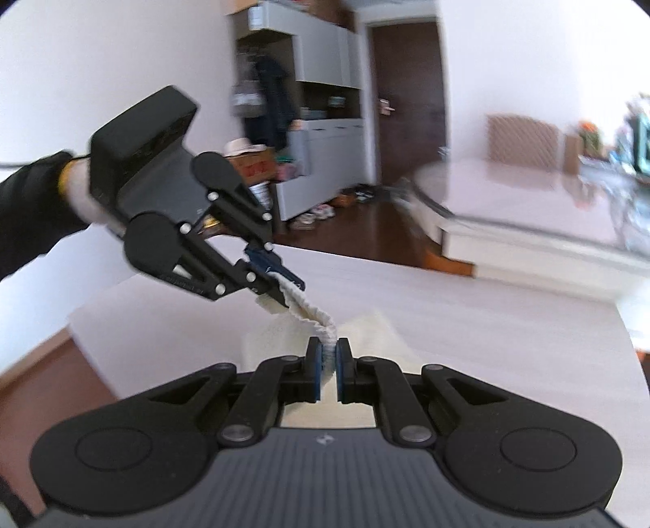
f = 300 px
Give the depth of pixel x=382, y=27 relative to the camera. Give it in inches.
99.9 in
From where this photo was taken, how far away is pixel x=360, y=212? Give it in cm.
279.1 cm
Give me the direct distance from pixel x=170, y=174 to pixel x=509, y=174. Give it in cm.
77.7 cm
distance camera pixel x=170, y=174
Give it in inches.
7.9 in
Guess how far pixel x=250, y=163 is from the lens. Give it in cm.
196.2 cm
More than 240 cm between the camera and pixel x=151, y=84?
no
